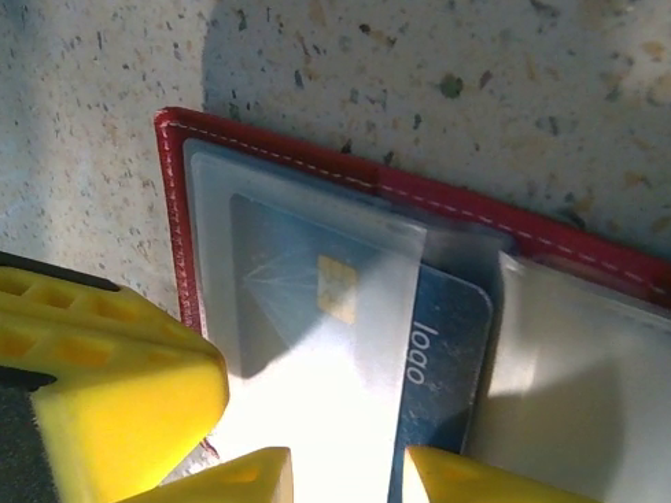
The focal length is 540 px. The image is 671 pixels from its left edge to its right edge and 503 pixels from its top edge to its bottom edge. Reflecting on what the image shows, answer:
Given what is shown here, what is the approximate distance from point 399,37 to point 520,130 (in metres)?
0.023

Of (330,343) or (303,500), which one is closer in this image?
(330,343)

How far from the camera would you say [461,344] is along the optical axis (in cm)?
7.8

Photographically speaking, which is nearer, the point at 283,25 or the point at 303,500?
the point at 283,25

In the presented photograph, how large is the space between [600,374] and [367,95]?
0.053 meters

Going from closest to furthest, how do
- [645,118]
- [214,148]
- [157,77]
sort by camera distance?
[645,118]
[214,148]
[157,77]

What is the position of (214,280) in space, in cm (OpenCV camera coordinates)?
(-2.7, 0.6, 11.9)

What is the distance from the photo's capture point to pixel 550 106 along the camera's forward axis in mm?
68

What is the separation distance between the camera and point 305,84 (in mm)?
95

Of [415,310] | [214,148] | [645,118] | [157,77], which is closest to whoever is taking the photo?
[645,118]

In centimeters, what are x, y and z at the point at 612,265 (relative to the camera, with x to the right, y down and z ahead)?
(3.4, 0.2, 6.5)

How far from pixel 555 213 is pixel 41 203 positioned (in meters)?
0.204

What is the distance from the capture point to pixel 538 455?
0.252ft

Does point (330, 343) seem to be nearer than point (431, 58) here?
No

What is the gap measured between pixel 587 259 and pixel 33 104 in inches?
7.36

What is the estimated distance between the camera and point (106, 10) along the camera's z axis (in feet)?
0.434

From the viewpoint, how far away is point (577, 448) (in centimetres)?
7.2

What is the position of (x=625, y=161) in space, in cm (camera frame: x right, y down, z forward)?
(3.4, -1.1, 6.4)

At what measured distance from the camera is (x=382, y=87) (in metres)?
0.084

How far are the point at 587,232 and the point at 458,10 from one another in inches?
1.32

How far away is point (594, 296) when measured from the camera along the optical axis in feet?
0.211

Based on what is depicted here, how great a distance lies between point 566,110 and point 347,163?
3.6 centimetres

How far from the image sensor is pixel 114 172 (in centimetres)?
15.9
